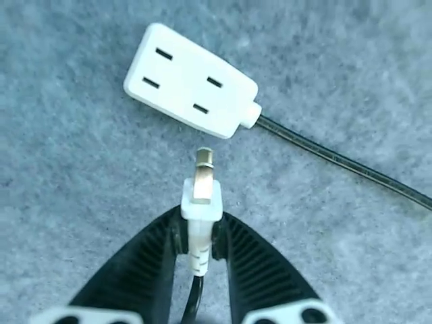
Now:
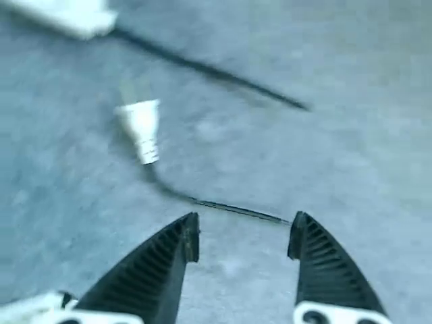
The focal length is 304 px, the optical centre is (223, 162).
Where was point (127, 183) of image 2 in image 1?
hidden
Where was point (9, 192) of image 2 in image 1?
hidden
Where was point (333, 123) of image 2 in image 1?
out of view
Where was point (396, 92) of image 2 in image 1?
out of view
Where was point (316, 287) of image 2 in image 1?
on the gripper
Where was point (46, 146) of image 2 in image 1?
hidden
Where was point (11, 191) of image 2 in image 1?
hidden
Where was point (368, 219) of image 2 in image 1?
out of view
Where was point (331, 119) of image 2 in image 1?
out of view
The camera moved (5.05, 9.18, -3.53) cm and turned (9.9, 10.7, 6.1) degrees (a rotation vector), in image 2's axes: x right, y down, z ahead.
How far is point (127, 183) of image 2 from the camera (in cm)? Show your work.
Same point in image 1: hidden, so can't triangulate
Depth ≈ 19.8 cm
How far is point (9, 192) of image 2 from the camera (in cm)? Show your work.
Same point in image 1: hidden, so can't triangulate
Depth ≈ 18.3 cm
